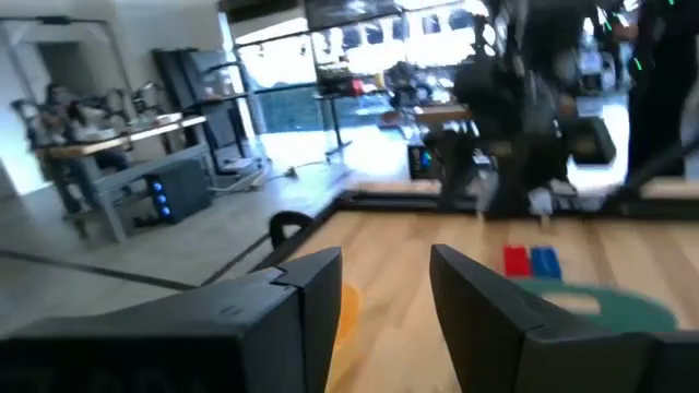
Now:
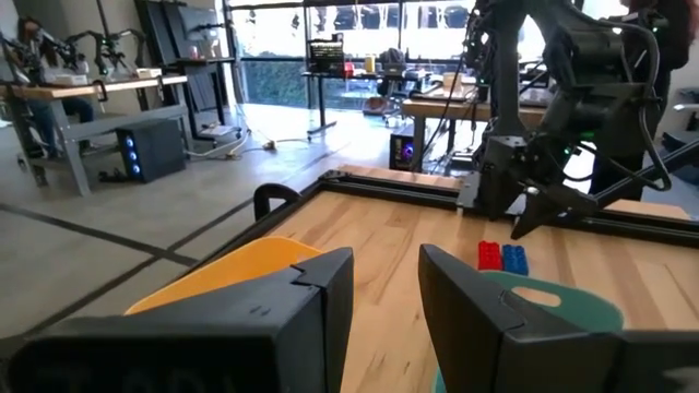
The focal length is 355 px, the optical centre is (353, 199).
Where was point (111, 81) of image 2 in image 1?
[136, 131]
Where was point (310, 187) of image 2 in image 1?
[326, 209]
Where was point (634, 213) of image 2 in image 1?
[675, 195]
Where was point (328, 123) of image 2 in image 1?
[344, 143]
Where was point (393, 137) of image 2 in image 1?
[410, 147]
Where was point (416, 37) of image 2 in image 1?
[421, 47]
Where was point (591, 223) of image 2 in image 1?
[626, 210]
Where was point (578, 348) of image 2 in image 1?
on the gripper
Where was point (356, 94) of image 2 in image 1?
[370, 110]
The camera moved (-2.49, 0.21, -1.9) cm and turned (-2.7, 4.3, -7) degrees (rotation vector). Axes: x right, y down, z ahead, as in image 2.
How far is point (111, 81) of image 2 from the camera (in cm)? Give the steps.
In image 1: (136, 131)
Lens distortion: small
Without the rotation = (136, 131) rotated by (2.7, -4.3, 7) degrees = (106, 80)
Parallax in x = 106 − 111 = -5 px, too small to triangulate
Depth by eye ≈ 298.7 cm
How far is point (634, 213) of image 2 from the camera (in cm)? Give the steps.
In image 1: (675, 195)
Lens distortion: small
Without the rotation = (675, 195) rotated by (2.7, -4.3, 7) degrees = (628, 214)
Parallax in x = 628 − 634 = -6 px, too small to triangulate
Depth by eye ≈ 65.2 cm
